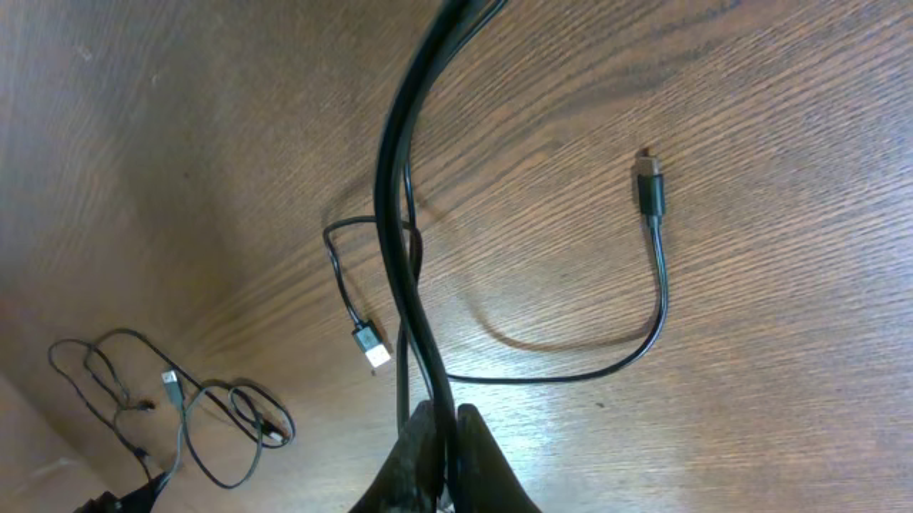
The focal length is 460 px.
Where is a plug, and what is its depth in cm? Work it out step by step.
Position in the image: (365, 334)
Edges: (359, 323), (383, 364)
Size in pixels = √((383 - 359)² + (364 - 323)²) = 48 px
Physical size ≈ 3.3 cm
Distance = focal length · physical size / size in pixels = 460 · 3.3 / 48 = 31.6 cm
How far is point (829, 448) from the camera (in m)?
0.200
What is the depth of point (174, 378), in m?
0.496
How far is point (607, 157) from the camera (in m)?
0.187
